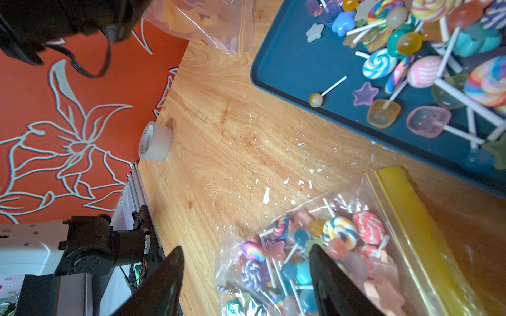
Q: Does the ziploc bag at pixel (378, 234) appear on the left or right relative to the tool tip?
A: right
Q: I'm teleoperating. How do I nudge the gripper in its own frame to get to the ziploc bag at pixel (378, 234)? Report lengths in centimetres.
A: right: 10.4, down: 2.9, forward: 3.8
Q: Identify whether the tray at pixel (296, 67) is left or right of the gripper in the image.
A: right
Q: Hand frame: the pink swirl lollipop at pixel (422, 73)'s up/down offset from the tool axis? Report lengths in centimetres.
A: up: 7.9
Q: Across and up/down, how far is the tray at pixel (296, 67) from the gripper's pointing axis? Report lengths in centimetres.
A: right: 6.2, up: 7.9
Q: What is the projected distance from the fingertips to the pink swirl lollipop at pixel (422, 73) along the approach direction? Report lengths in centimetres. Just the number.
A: 8.4
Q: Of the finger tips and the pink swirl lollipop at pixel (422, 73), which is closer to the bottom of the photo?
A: the finger tips
